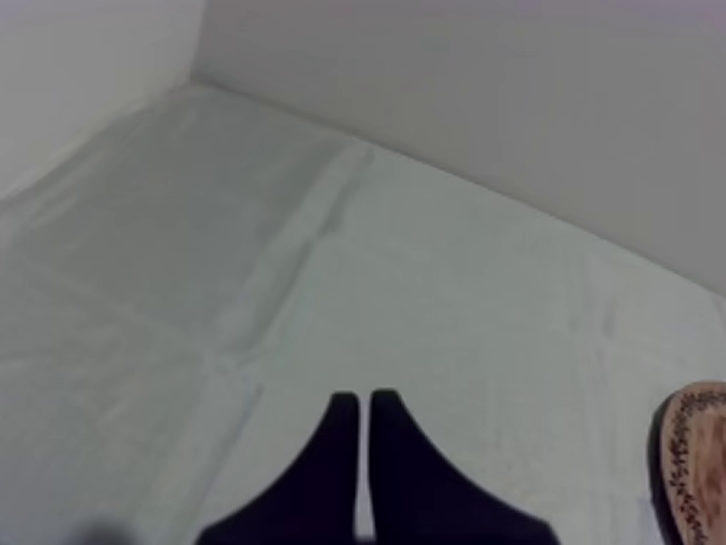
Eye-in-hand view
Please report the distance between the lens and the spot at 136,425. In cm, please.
29.7 cm
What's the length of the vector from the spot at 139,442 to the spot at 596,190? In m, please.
0.552 m
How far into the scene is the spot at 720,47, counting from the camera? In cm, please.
49.9 cm
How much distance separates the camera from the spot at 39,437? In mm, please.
270 mm
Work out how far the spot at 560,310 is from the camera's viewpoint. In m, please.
0.493 m
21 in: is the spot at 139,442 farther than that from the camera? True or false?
False
